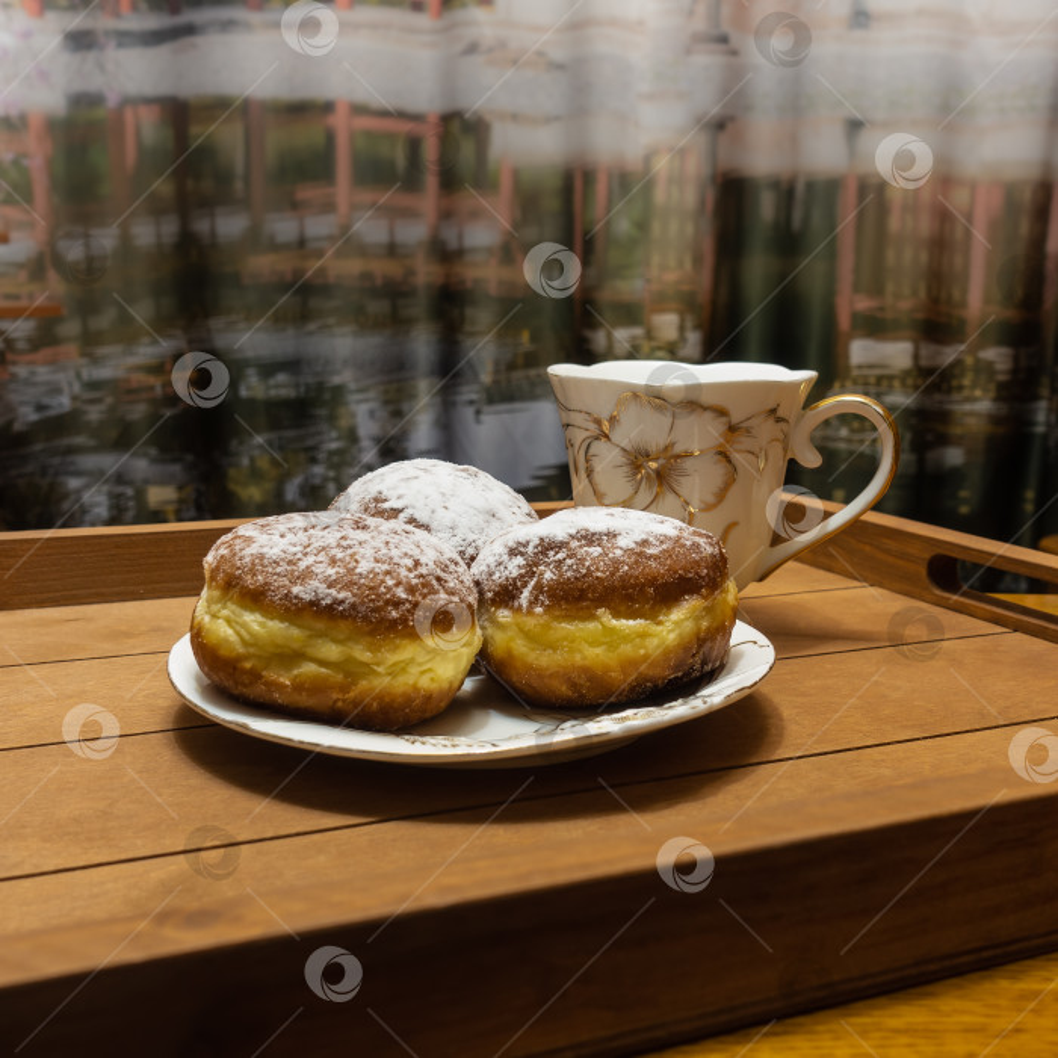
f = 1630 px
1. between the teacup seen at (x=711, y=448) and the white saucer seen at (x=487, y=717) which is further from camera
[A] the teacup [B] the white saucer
[A] the teacup
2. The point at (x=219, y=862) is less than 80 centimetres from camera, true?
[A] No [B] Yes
[B] Yes
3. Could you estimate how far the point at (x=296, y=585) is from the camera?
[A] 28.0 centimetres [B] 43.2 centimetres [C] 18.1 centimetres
[B] 43.2 centimetres
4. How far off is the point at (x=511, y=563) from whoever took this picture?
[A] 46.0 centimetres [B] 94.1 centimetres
[A] 46.0 centimetres
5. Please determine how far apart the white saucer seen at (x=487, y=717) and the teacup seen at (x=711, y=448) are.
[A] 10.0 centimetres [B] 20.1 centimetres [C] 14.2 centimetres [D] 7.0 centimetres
[C] 14.2 centimetres
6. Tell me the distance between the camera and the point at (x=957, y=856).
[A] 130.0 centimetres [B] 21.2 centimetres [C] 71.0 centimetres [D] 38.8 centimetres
[D] 38.8 centimetres
